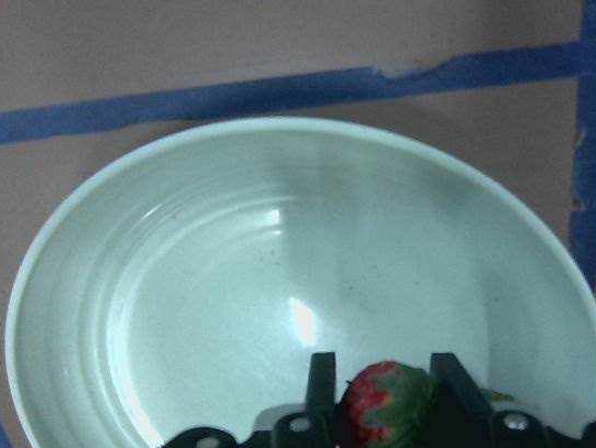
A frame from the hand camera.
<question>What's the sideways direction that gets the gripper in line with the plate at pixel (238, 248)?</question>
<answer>Left</answer>
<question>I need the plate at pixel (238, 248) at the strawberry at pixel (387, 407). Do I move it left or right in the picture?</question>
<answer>Right</answer>
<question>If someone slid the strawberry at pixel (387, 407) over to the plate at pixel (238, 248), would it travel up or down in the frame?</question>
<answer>Up</answer>
